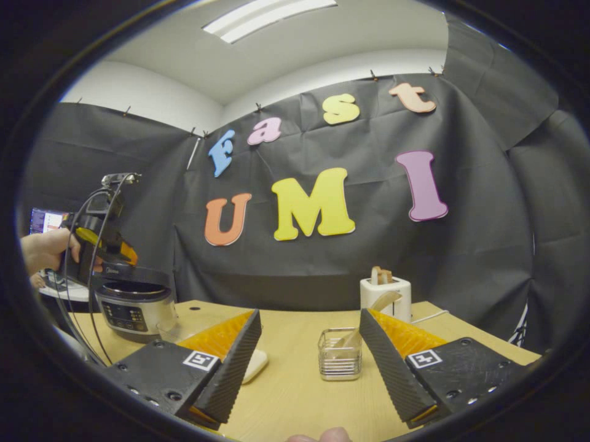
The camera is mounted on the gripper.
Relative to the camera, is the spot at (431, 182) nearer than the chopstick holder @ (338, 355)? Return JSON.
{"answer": false}

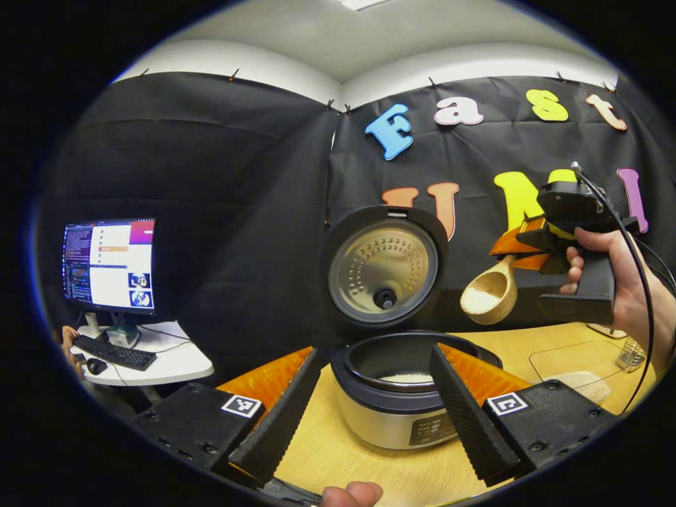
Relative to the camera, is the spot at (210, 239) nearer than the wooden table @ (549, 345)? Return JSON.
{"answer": false}

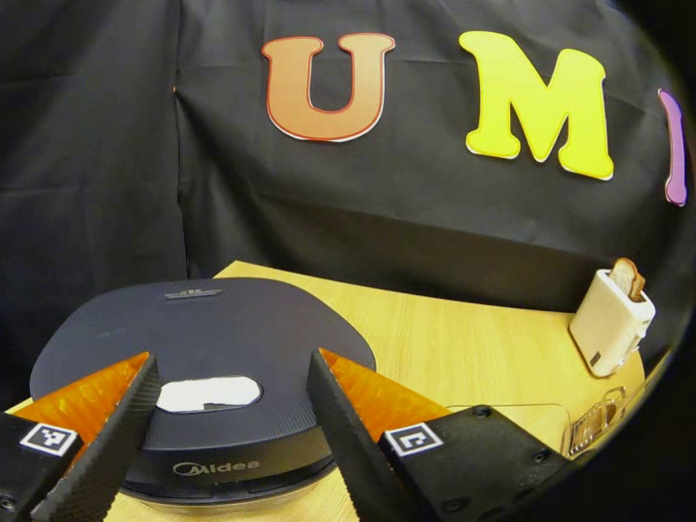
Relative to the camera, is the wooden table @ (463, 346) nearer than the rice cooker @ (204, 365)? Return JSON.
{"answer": false}

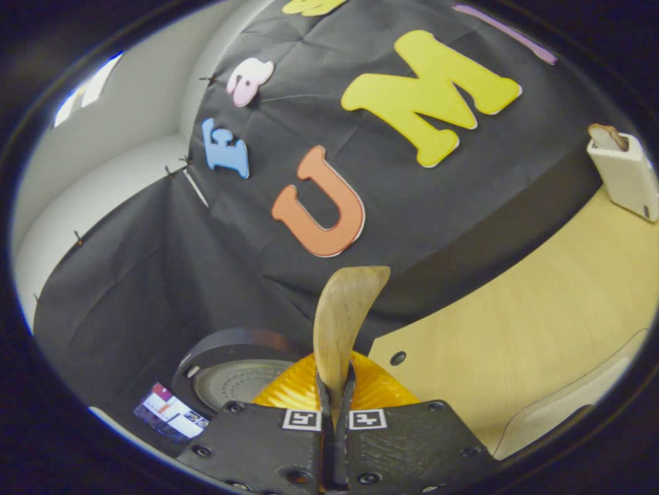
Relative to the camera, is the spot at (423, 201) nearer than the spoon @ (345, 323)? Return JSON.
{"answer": false}

